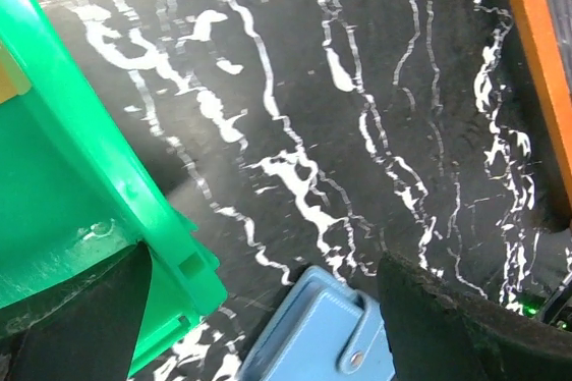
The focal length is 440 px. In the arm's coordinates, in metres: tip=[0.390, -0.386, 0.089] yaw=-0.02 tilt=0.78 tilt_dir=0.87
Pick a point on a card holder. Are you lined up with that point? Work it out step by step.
Card holder: at (318, 367)
Spot straight below the gripper: (184, 199)
Offset right in the image ≈ 0.068 m
Offset up in the image ≈ -0.107 m
Image right, in the arm's axes = (cos(yaw), sin(yaw)) = (cos(-0.02), sin(-0.02)) = (1.000, -0.020)
Image up, in the arm's axes = (-sin(yaw), cos(yaw)) = (0.020, 1.000)
Move = offset right × image right + offset up × image up = 0.068 × (1.000, -0.020) + (-0.107) × (0.020, 1.000) = (0.066, -0.108) m
Target = tip + move = (0.390, -0.386) + (0.066, -0.108) = (0.456, -0.494) m
Distance to move = √(0.066² + (-0.108)²) = 0.127 m
Lined up (within 0.02 m)? 0.127 ≥ 0.02, so no
